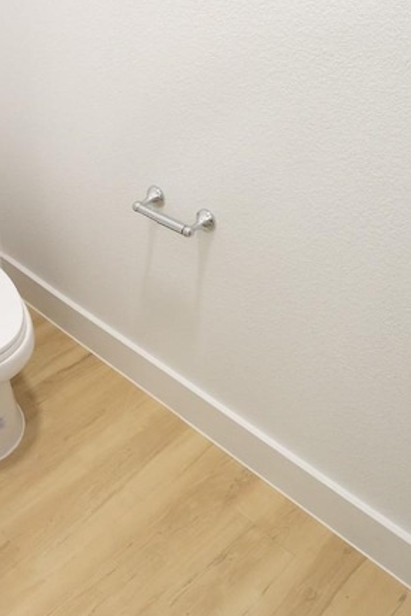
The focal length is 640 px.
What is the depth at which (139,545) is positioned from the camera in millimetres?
1513

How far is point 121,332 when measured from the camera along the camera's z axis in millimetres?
1847

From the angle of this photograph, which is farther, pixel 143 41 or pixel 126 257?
pixel 126 257

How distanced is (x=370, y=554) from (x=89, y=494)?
661mm

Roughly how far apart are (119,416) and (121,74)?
928 millimetres

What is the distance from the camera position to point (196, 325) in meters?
1.59

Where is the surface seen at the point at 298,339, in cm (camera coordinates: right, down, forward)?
(19, 6, 139)

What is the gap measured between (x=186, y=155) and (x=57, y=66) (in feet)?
1.43

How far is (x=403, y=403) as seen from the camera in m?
1.29

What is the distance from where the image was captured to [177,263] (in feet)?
4.98

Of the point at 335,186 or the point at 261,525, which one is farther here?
the point at 261,525

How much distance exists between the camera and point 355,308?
1.25 m

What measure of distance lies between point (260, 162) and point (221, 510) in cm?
86

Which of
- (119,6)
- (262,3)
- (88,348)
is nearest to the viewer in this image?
(262,3)

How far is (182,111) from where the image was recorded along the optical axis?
129cm

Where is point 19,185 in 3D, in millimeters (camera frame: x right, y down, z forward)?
(-573, -378, 1871)

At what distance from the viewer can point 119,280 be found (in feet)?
5.64

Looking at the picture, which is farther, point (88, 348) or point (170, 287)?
point (88, 348)

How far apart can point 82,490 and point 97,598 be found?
0.27 meters

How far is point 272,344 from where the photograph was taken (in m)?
1.44

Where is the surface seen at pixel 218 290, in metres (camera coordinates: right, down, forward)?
(0.02, -0.04, 1.47)

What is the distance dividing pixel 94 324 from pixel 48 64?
0.76 m

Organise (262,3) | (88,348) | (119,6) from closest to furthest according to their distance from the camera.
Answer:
(262,3), (119,6), (88,348)
